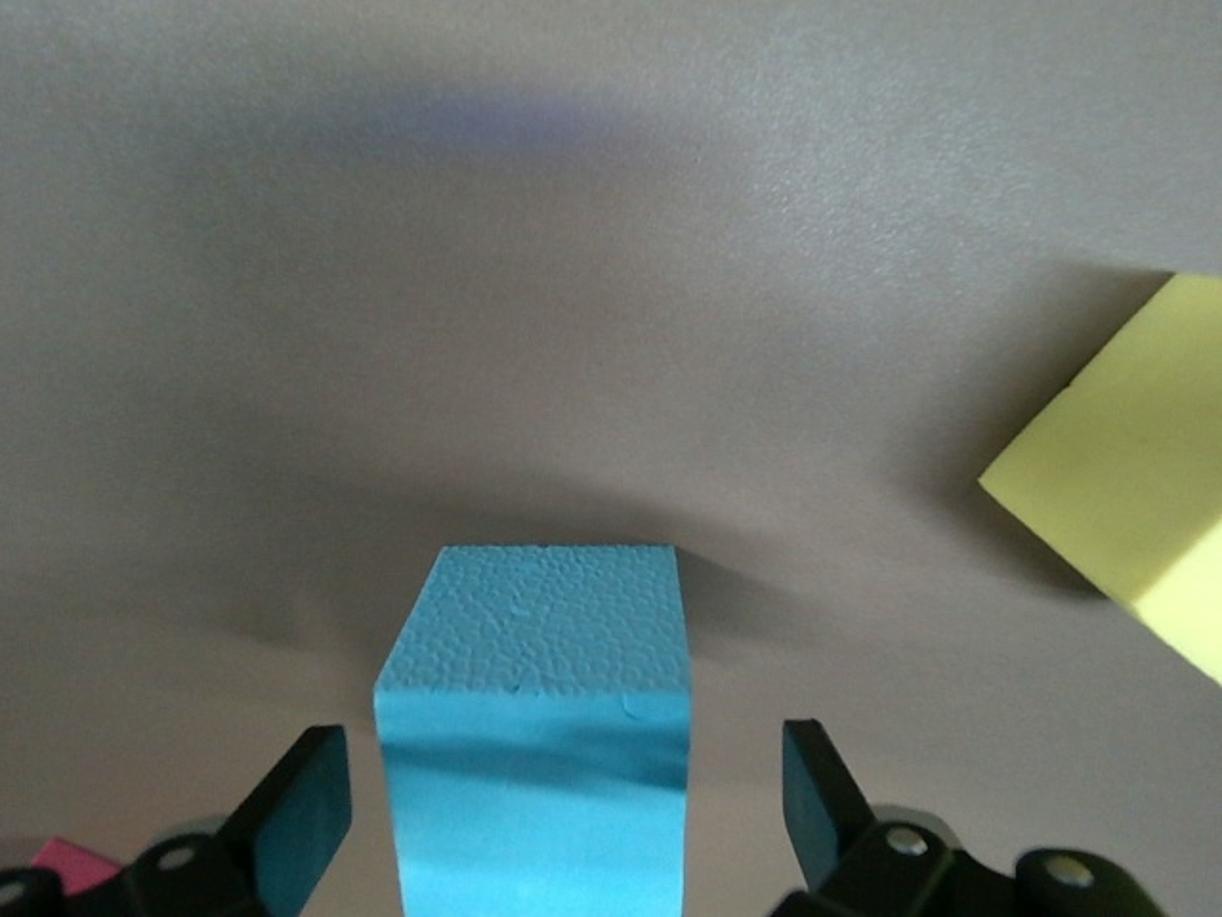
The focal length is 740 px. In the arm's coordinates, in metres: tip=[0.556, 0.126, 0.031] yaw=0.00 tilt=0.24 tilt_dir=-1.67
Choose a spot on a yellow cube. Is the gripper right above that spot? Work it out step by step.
Yellow cube: at (1114, 476)
Where the gripper would land: (567, 730)
Offset right in the image ≈ 0.110 m
Offset up in the image ≈ 0.059 m
Image right, in the arm's axes = (cos(yaw), sin(yaw)) = (cos(0.00), sin(0.00)) = (1.000, 0.000)
Image up, in the arm's axes = (-sin(yaw), cos(yaw)) = (0.000, 1.000)
Move = offset right * image right + offset up * image up = 0.110 * (1.000, 0.000) + 0.059 * (0.000, 1.000) = (0.110, 0.059) m
Target = tip + move = (0.556, 0.126) + (0.110, 0.059) = (0.666, 0.185) m
Length of the move = sqrt(0.110^2 + 0.059^2) = 0.125 m
Lined up (within 0.02 m)? 0.125 >= 0.02, so no
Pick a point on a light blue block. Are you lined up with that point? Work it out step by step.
Light blue block: at (531, 696)
Where the gripper would land: (567, 730)
Offset right in the image ≈ -0.004 m
Offset up in the image ≈ 0.028 m
Image right, in the arm's axes = (cos(yaw), sin(yaw)) = (cos(0.00), sin(0.00)) = (1.000, 0.000)
Image up, in the arm's axes = (-sin(yaw), cos(yaw)) = (0.000, 1.000)
Move = offset right * image right + offset up * image up = -0.004 * (1.000, 0.000) + 0.028 * (0.000, 1.000) = (-0.004, 0.028) m
Target = tip + move = (0.556, 0.126) + (-0.004, 0.028) = (0.552, 0.154) m
Length of the move = sqrt((-0.004)^2 + 0.028^2) = 0.028 m
Lined up (within 0.02 m)? 0.028 >= 0.02, so no
